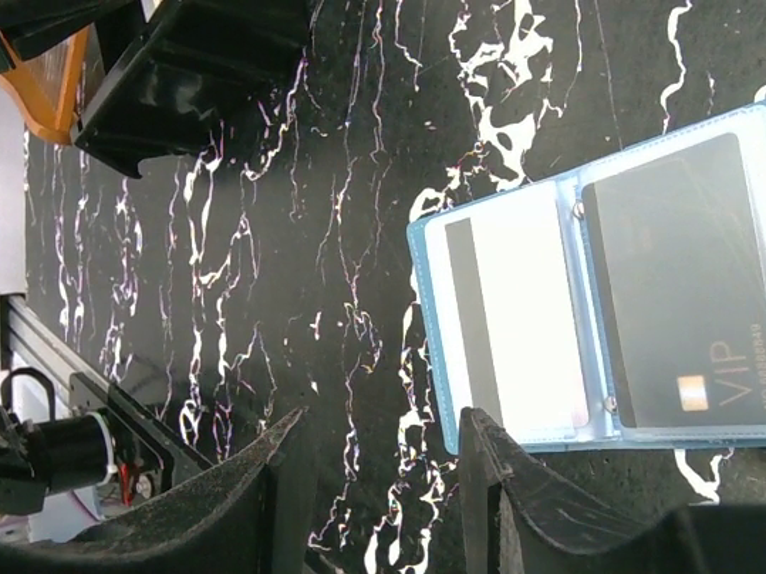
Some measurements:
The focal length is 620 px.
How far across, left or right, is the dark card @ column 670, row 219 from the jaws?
Right by 8.8 centimeters
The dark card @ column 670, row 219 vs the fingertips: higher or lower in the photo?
Higher
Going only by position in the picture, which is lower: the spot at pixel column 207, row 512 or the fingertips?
The spot at pixel column 207, row 512
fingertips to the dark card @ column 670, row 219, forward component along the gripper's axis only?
About 7.1 centimeters
